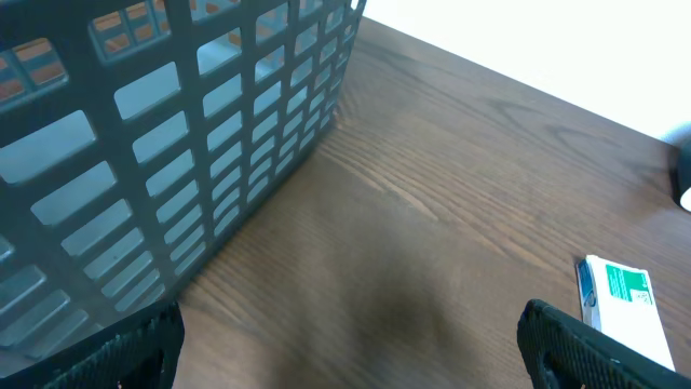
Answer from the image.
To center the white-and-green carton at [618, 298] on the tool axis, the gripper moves 23.1 cm to the right and 13.8 cm down.
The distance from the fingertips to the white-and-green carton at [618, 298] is 31.2 cm.
